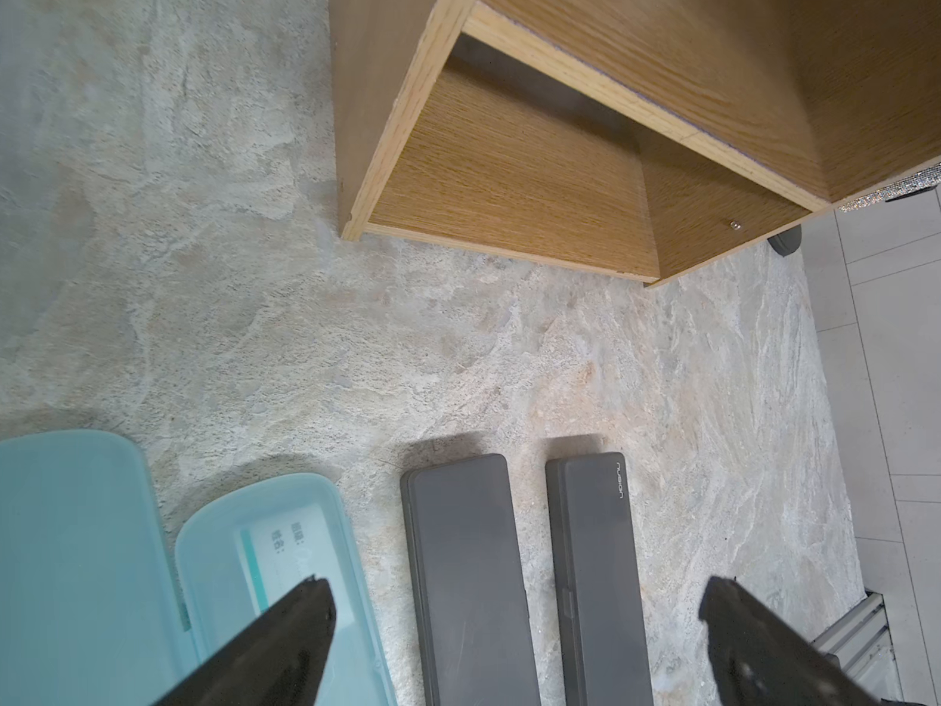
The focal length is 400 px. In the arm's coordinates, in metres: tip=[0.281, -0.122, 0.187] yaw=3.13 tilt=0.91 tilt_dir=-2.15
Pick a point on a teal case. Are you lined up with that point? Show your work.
Teal case: at (80, 627)
Spot straight below the gripper: (352, 522)
Gap right in the picture: about -0.105 m
Gap up in the picture: about -0.030 m
Picture right, in the arm's axes = (cos(yaw), sin(yaw)) = (cos(3.13), sin(3.13)) = (-1.000, 0.012)
Picture up, in the arm's axes = (-sin(yaw), cos(yaw)) = (-0.012, -1.000)
Move = gap right * picture right + gap up * picture up = -0.105 * (-1.000, 0.012) + (-0.030) * (-0.012, -1.000) = (0.105, 0.029) m
Target = tip + move = (0.281, -0.122) + (0.105, 0.029) = (0.386, -0.093) m
Distance to move = sqrt(0.105^2 + 0.029^2) = 0.109 m
Lined up (within 0.02 m)? 0.109 >= 0.02, so no
